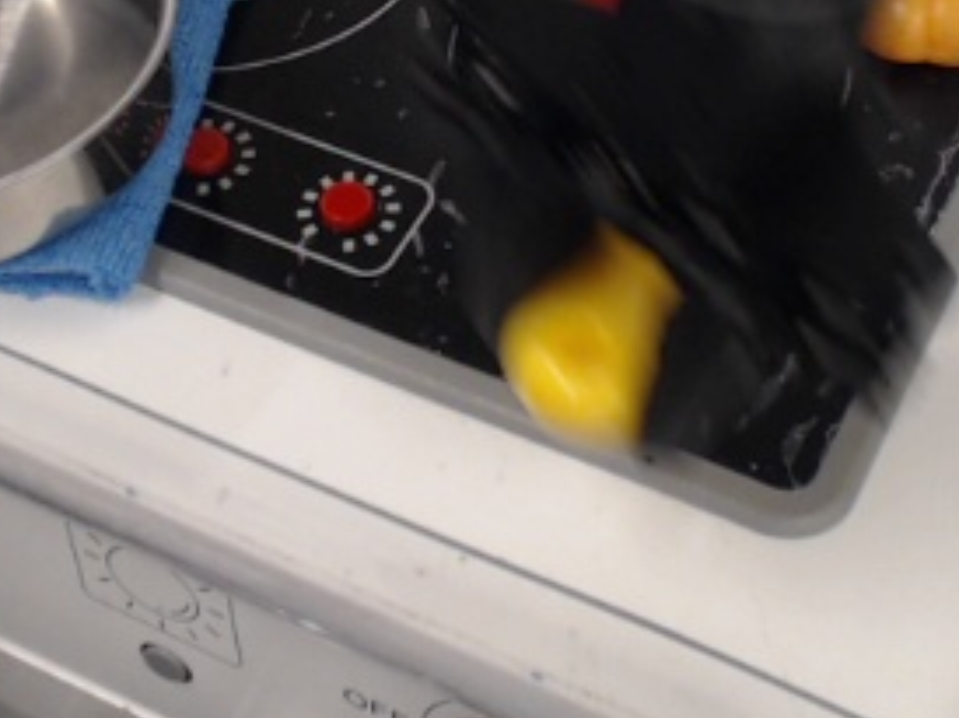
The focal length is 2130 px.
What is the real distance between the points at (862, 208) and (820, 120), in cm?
2.0
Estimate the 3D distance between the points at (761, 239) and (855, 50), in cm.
3.6
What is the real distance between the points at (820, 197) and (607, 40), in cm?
4.2
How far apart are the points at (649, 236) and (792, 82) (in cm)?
4.0
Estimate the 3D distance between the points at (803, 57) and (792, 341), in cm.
4.8
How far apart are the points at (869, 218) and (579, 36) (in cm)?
5.8
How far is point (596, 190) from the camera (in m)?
0.368
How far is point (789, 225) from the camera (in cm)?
33.5
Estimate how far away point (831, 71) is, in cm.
35.7
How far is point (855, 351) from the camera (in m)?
0.343
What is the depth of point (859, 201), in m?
0.341
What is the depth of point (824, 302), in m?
0.348
